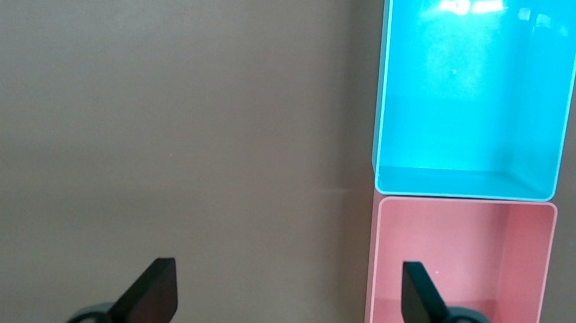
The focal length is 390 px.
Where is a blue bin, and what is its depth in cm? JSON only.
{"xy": [484, 15], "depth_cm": 56.3}
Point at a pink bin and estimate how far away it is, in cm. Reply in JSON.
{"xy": [481, 250], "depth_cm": 62.2}
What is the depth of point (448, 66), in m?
0.58
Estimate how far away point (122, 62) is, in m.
0.57
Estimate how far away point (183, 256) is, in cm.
62.6
